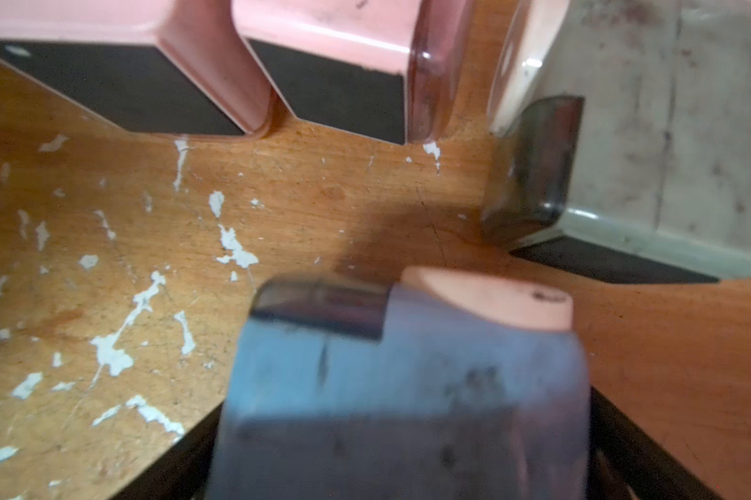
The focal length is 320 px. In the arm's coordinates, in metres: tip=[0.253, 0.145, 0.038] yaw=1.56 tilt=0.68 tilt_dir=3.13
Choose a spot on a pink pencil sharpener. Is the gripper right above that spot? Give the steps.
Pink pencil sharpener: pixel (104, 15)
Going straight down, the gripper lands at: (416, 381)
Error right in the picture ~ -0.074 m
Error up in the picture ~ 0.086 m
Picture right, in the arm's axes = (cos(yaw), sin(yaw)) = (cos(1.56), sin(1.56)) = (0.011, 1.000)
Picture up, in the arm's axes = (-sin(yaw), cos(yaw)) = (-1.000, 0.011)
Move = error right * picture right + error up * picture up = -0.074 * (0.011, 1.000) + 0.086 * (-1.000, 0.011) = (-0.087, -0.073) m
Goal = tip + move = (0.253, 0.145) + (-0.087, -0.073) = (0.166, 0.072) m
Length of the move = sqrt((-0.087)**2 + (-0.073)**2) = 0.114 m
Lined up (within 0.02 m)? 0.114 >= 0.02, so no
